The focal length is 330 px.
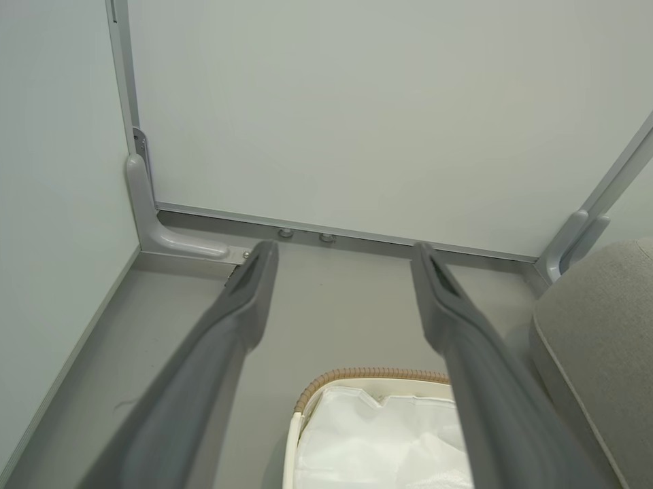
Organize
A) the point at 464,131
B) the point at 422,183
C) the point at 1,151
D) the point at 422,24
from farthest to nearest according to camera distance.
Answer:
1. the point at 422,183
2. the point at 464,131
3. the point at 422,24
4. the point at 1,151

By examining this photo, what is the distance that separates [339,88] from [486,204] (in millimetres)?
417

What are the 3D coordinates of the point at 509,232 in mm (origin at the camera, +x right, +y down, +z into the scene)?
(445, -30, 781)

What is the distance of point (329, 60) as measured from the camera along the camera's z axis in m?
0.526

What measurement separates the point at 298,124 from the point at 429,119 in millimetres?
242

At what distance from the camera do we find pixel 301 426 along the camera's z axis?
1.238 feet

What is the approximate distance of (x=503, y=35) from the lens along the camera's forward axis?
0.508 metres

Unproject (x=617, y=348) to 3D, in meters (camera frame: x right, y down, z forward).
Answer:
(0.408, 0.147, 0.442)

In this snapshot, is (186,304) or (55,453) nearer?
(55,453)

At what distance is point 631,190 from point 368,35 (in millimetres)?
698

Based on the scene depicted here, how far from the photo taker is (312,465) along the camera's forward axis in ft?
1.337

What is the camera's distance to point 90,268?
0.443 meters

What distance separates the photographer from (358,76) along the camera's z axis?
54.4 cm

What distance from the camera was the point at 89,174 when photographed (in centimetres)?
40.6

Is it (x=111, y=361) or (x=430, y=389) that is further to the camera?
(x=111, y=361)

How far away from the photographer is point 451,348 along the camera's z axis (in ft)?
0.239

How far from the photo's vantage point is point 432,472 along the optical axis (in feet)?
1.422

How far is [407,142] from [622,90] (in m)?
0.412

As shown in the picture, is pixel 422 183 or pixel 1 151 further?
pixel 422 183

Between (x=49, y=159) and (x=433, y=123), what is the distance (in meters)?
0.573

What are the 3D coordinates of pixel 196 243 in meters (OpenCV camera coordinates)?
(-0.237, -0.003, 0.612)

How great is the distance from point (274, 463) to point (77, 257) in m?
0.376

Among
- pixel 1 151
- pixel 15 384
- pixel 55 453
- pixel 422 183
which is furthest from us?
pixel 422 183
